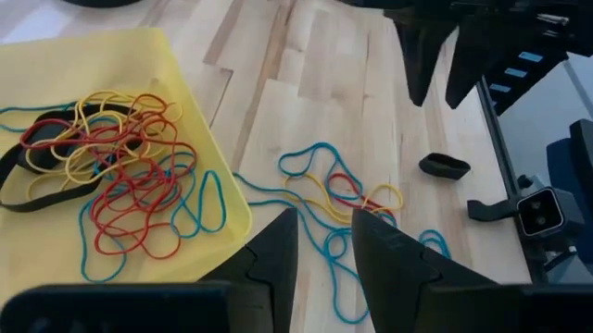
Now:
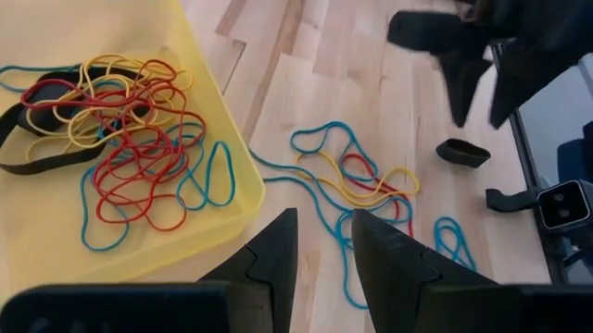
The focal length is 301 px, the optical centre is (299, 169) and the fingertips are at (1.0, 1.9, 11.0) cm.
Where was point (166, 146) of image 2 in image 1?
[159, 177]
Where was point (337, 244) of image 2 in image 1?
[325, 262]
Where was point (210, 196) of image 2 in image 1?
[203, 223]
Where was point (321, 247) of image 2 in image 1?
[310, 266]
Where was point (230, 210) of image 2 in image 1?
[222, 235]
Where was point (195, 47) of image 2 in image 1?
[182, 79]
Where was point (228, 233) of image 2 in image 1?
[219, 259]
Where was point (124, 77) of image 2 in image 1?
[117, 112]
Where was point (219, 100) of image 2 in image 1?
[206, 129]
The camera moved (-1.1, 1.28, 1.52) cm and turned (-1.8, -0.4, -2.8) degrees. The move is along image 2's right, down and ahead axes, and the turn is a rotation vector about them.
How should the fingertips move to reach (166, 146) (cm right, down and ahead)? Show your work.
Same point in image 1: (159, 177)
Lens distortion: small
With the camera's turn undone = (159, 177) rotated by (1.8, 0.4, 2.8) degrees = (162, 161)
Parallax in y = 161 − 146 = 15 px
Pixels from centre = 161 − 169 = -8 px
Depth = (focal length × move down − pixels from centre × move ahead) ÷ parallax = (301 × 1.28 − (-8) × 1.52) ÷ 15 = (385.28 − (-12.16)) ÷ 15 = 397.44 ÷ 15 = 26.5 cm
Right of the camera = (x − centre x) × depth ÷ focal length = (166 − 299) × 26.5 ÷ 301 = -11.7 cm
Down from the camera = (y − centre y) × depth ÷ focal length = (146 − 169) × 26.5 ÷ 301 = -2.0 cm
From the fingertips = (right, down, depth) − fingertips = (-11.7, -2.0, 26.5) − (1.0, 1.9, 11.0) = (-12.7, -3.9, 15.5) cm
Would closing now pinch that exact spot? no
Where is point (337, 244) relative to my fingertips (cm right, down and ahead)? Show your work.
Same point in image 1: (325, 262)
Lens distortion: small
With the camera's turn undone = (325, 262) rotated by (1.8, 0.4, 2.8) degrees = (323, 253)
Parallax in x = 323 − 337 = -14 px
Pixels from centre = 323 − 299 = 24 px
Depth = (focal length × move right − pixels from centre × move ahead) ÷ parallax = (301 × (-1.1) − 24 × 1.52) ÷ (-14) = (-331.1 − 36.48) ÷ (-14) = -367.58 ÷ (-14) = 26.3 cm
Right of the camera = (x − centre x) × depth ÷ focal length = (337 − 299) × 26.3 ÷ 301 = 3.3 cm
Down from the camera = (y − centre y) × depth ÷ focal length = (244 − 169) × 26.3 ÷ 301 = 6.6 cm
From the fingertips = (right, down, depth) − fingertips = (3.3, 6.6, 26.3) − (1.0, 1.9, 11.0) = (2.3, 4.7, 15.3) cm
Would closing now pinch that exact spot? no
